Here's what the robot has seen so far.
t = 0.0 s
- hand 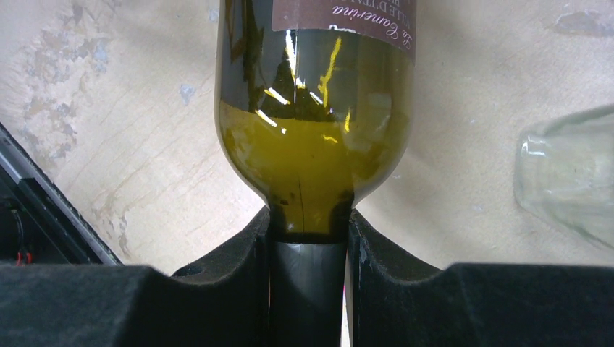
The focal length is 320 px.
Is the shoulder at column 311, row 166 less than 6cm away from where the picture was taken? No.
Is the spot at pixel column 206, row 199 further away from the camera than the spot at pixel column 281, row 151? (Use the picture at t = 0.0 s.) Yes.
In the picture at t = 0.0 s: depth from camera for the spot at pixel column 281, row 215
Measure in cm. Around 11.3cm.
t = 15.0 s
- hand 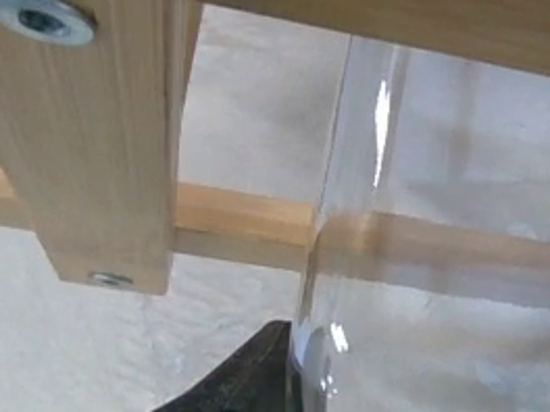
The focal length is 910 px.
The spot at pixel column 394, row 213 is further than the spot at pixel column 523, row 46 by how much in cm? Around 2.8cm.
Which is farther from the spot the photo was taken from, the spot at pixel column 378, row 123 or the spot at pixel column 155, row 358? The spot at pixel column 155, row 358.
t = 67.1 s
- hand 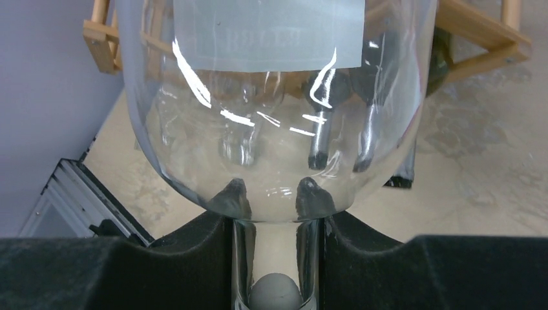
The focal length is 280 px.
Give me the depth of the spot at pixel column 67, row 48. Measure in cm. Around 51.0cm.
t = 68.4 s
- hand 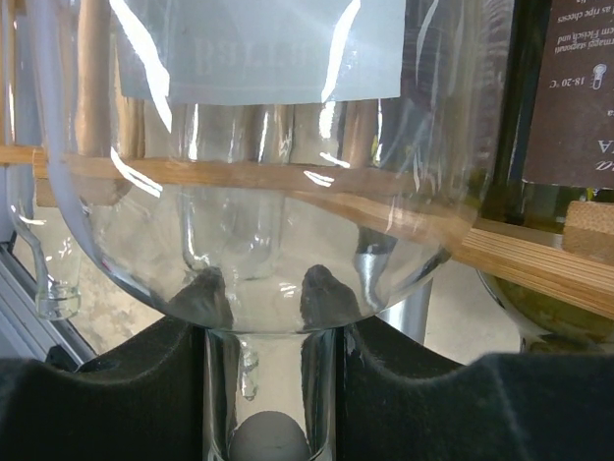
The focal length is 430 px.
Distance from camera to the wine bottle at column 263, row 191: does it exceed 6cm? Yes.
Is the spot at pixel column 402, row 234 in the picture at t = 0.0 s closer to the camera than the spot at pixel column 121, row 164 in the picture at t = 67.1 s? Yes.
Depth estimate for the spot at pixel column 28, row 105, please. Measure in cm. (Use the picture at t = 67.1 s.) Around 51.1cm.
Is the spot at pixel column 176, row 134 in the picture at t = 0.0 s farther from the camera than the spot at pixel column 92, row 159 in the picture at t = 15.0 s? Yes.
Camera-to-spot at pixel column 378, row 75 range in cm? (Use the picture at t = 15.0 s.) Around 11.4cm.
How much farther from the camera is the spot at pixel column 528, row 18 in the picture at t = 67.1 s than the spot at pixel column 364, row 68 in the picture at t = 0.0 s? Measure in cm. 25.4cm.
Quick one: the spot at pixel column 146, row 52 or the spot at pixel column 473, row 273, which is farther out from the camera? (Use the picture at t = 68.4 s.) The spot at pixel column 473, row 273.
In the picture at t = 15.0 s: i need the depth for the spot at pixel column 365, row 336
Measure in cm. Around 11.0cm.
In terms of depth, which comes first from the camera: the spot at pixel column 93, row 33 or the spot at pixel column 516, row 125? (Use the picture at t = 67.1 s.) The spot at pixel column 93, row 33.
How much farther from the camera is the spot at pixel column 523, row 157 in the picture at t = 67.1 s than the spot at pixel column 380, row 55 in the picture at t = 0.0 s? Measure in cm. 23.5cm.
